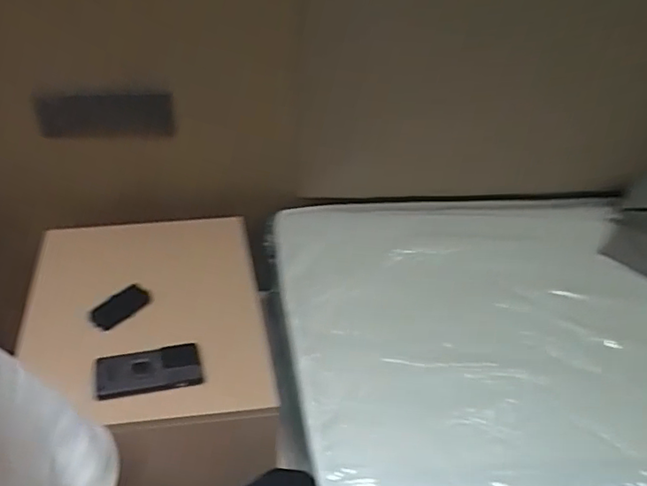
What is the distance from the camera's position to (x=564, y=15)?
1.234m

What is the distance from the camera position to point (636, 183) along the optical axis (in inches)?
55.52

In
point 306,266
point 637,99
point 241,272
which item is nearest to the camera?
point 306,266

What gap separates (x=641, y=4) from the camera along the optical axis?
3.911ft

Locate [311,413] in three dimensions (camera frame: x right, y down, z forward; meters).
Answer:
(-0.018, 0.260, 0.845)

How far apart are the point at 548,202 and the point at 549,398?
0.597 meters

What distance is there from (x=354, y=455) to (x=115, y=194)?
30.97 inches

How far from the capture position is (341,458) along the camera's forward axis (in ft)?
2.583

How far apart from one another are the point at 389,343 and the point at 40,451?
27.08 inches

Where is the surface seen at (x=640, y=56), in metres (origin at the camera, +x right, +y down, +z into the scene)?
(0.640, -0.375, 1.291)

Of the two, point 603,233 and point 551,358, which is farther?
point 603,233

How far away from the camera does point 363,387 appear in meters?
0.889

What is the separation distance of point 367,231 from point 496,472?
0.581 metres

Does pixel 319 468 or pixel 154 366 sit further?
pixel 154 366

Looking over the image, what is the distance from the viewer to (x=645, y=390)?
3.073ft

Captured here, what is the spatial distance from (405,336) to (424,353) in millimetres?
46

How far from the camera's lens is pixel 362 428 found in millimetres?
825

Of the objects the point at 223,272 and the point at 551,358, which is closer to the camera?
the point at 551,358

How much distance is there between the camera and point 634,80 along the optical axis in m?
1.343

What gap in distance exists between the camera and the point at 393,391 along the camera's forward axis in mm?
882

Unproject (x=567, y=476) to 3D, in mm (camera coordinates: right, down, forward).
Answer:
(324, 315, 777)

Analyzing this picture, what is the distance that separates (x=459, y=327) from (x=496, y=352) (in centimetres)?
7.6

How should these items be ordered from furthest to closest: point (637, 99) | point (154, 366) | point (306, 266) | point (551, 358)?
point (637, 99) → point (306, 266) → point (551, 358) → point (154, 366)
